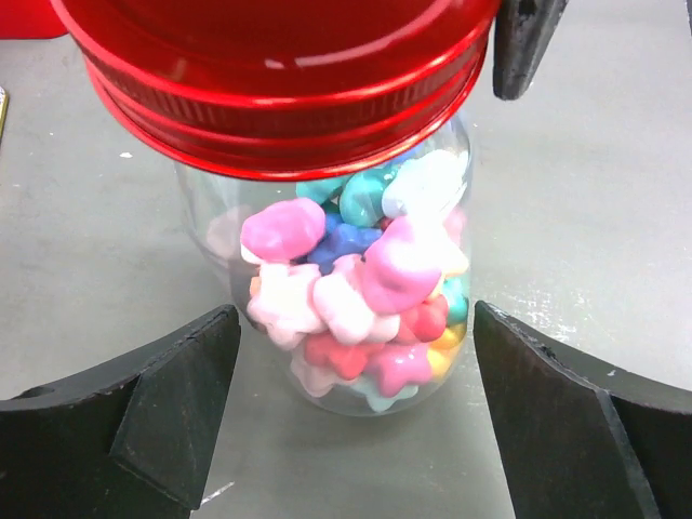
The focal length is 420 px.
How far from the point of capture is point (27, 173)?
228mm

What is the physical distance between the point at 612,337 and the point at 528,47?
0.15 metres

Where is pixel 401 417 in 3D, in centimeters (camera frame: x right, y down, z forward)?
(2.0, 6.1, 16.4)

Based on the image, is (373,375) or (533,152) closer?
(373,375)

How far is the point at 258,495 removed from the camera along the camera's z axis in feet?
0.50

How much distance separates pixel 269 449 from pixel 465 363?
84 millimetres

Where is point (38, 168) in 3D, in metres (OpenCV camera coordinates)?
(-0.172, -0.050, 0.229)

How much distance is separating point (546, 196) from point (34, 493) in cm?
21.3

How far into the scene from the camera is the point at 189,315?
0.19 metres

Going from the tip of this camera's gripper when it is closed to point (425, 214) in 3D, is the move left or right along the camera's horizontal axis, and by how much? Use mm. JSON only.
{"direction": "right", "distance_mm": 17}

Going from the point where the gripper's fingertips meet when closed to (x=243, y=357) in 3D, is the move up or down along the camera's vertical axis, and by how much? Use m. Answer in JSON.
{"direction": "down", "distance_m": 0.022}

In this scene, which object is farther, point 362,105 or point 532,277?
point 532,277

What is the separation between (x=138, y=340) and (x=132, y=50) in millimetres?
156

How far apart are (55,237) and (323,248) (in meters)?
0.17

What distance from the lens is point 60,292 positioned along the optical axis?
0.20m

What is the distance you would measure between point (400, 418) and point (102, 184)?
0.19 m

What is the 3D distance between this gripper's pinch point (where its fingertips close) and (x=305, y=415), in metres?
0.05

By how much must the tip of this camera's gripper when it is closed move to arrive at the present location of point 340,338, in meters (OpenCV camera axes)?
(-0.004, 0.001, -0.041)

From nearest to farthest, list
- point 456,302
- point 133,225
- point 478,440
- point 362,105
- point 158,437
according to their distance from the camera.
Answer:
point 362,105
point 158,437
point 456,302
point 478,440
point 133,225

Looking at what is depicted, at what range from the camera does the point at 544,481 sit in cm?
9.3

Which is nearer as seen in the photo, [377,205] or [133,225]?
[377,205]

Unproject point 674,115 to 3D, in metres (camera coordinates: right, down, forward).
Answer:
(0.174, -0.078, 0.225)

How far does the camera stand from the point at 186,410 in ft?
0.34

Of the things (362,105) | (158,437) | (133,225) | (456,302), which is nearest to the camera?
(362,105)

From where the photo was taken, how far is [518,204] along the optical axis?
0.669ft

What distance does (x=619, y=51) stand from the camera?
0.814ft

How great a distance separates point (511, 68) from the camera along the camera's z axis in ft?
0.21
